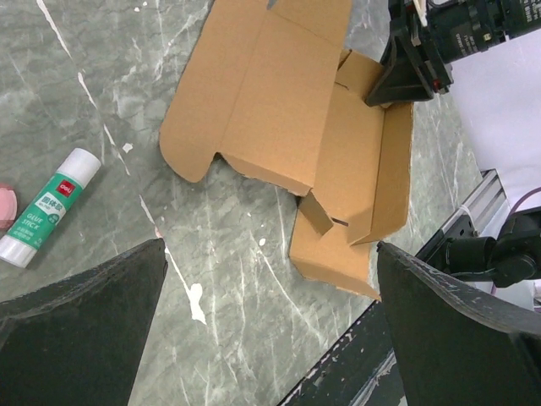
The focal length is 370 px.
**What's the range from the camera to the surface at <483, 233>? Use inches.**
24.4

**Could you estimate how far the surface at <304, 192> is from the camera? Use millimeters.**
352

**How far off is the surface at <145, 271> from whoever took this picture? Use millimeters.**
130

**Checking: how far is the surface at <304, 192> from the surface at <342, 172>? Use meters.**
0.081

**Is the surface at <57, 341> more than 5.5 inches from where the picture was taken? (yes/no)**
no

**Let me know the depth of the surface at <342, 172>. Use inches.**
16.2

